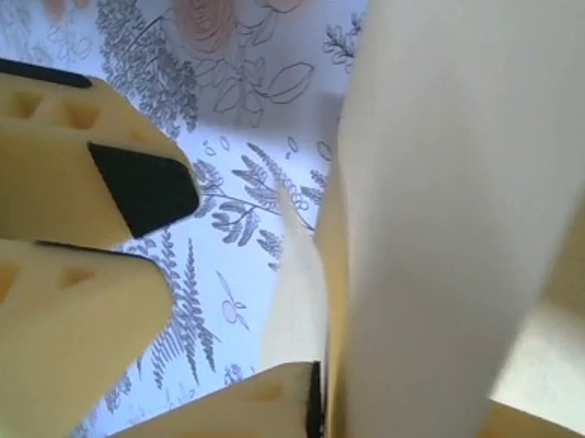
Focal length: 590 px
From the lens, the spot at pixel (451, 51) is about 9.6 cm away.
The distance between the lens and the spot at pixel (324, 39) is 13.2 cm.
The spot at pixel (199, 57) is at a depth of 17.9 cm.
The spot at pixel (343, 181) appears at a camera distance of 13.6 cm.
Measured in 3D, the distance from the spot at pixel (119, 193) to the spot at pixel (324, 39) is 5.7 cm.
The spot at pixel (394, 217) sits 10.9 cm from the camera.
